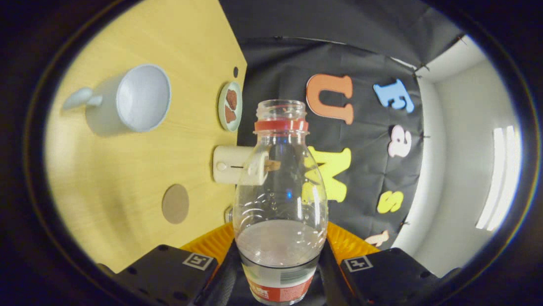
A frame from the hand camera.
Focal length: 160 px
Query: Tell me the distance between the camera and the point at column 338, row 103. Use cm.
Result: It's roughly 84.0 centimeters from the lens.
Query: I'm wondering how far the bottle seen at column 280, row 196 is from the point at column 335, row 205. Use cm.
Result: Around 95.4 centimeters.
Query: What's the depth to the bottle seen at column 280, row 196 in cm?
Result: Estimated at 8.1 centimeters.
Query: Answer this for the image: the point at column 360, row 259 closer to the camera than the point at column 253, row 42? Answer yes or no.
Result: Yes.
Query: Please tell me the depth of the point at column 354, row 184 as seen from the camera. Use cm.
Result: Maybe 88.3 centimeters.
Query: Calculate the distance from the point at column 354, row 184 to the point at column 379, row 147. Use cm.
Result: Best guess: 32.0 centimeters.
